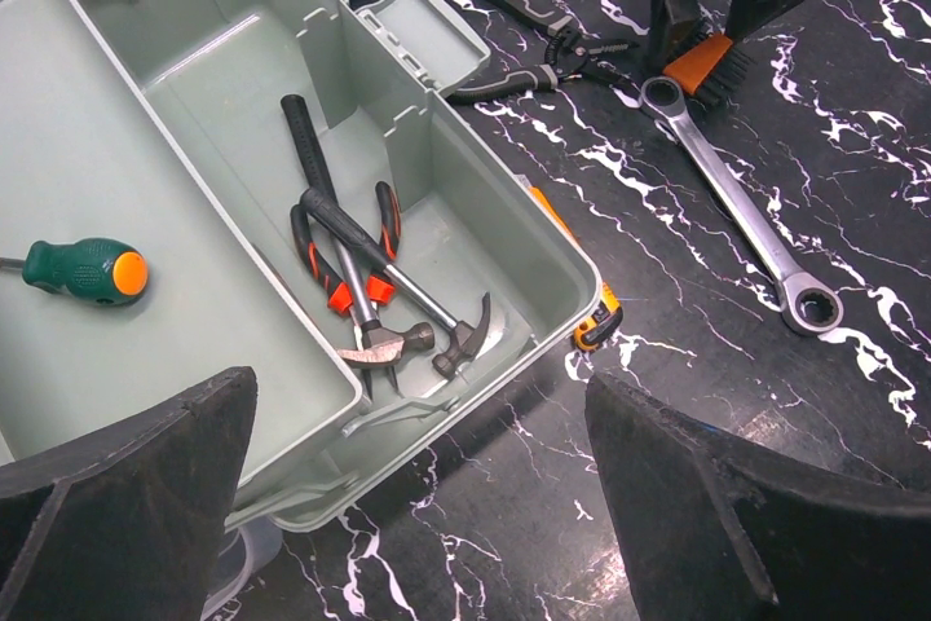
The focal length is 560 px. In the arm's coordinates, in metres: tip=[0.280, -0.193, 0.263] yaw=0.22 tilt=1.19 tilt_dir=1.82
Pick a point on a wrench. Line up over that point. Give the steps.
Wrench: pixel (812, 309)
Going straight down, the gripper lands at: (441, 434)
Offset right in the image ≈ 0.259 m
Offset up in the image ≈ 0.097 m
Image right, in the arm's axes = (cos(yaw), sin(yaw)) = (cos(0.22), sin(0.22)) = (0.976, 0.218)
Image up, in the arm's axes = (-sin(yaw), cos(yaw)) = (-0.218, 0.976)
Move = offset right × image right + offset up × image up = 0.259 × (0.976, 0.218) + 0.097 × (-0.218, 0.976) = (0.232, 0.151) m
Target = tip + move = (0.280, -0.193) + (0.232, 0.151) = (0.512, -0.042) m
Length of the move = √(0.232² + 0.151²) = 0.277 m
Lined up already (within 0.02 m)? 0.277 ≥ 0.02, so no
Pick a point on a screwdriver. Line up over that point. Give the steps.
Screwdriver: pixel (92, 268)
Going straight down, the gripper lands at: (441, 434)
Offset right in the image ≈ -0.170 m
Offset up in the image ≈ 0.077 m
Image right, in the arm's axes = (cos(yaw), sin(yaw)) = (cos(0.22), sin(0.22)) = (0.976, 0.218)
Image up, in the arm's axes = (-sin(yaw), cos(yaw)) = (-0.218, 0.976)
Move = offset right × image right + offset up × image up = -0.170 × (0.976, 0.218) + 0.077 × (-0.218, 0.976) = (-0.183, 0.038) m
Target = tip + move = (0.280, -0.193) + (-0.183, 0.038) = (0.097, -0.155) m
Length of the move = √((-0.183)² + 0.038²) = 0.187 m
Lined up already (within 0.02 m)? 0.187 ≥ 0.02, so no
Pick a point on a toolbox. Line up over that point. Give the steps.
Toolbox: pixel (88, 122)
Going straight down, the gripper lands at: (441, 434)
Offset right in the image ≈ -0.209 m
Offset up in the image ≈ 0.182 m
Image right, in the arm's axes = (cos(yaw), sin(yaw)) = (cos(0.22), sin(0.22)) = (0.976, 0.218)
Image up, in the arm's axes = (-sin(yaw), cos(yaw)) = (-0.218, 0.976)
Move = offset right × image right + offset up × image up = -0.209 × (0.976, 0.218) + 0.182 × (-0.218, 0.976) = (-0.244, 0.132) m
Target = tip + move = (0.280, -0.193) + (-0.244, 0.132) = (0.036, -0.061) m
Length of the move = √((-0.244)² + 0.132²) = 0.277 m
Lined up already (within 0.02 m)? 0.277 ≥ 0.02, so no
